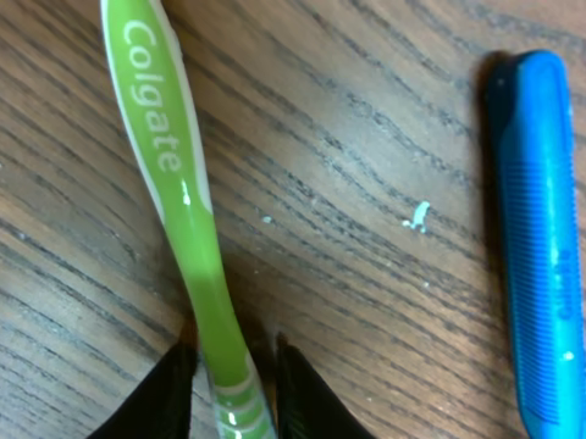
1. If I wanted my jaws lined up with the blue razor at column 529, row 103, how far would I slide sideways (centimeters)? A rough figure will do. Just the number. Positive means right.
6
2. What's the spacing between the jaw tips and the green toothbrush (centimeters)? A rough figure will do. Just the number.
7
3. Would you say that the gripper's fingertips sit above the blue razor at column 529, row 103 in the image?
no
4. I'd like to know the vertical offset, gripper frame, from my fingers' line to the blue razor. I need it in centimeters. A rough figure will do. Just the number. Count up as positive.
6
